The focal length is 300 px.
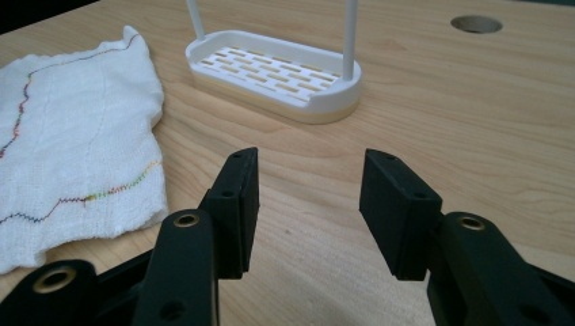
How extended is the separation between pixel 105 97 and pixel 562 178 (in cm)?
33.2

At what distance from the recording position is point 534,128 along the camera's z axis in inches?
7.76

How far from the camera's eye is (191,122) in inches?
9.13

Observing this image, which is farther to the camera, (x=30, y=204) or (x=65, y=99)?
(x=65, y=99)

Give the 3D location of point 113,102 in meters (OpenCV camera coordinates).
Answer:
(-0.145, -0.050, 0.245)

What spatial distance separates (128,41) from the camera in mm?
328

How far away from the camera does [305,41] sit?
0.319 meters

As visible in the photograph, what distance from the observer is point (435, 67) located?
260mm

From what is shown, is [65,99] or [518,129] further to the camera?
[65,99]

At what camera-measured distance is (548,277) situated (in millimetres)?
61

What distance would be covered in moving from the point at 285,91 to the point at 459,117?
0.129 m

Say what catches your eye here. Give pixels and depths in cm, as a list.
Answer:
- cloth (73, 136): 21.7 cm
- rack (271, 71): 25.4 cm

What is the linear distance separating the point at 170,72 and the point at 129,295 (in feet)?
0.898

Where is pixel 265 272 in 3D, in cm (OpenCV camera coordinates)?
(-1.1, 5.3, 14.2)

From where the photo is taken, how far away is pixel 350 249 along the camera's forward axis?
0.484 ft

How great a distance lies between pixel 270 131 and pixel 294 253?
3.87 inches

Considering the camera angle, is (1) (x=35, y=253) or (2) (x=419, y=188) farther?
(1) (x=35, y=253)

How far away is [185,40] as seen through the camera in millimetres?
349
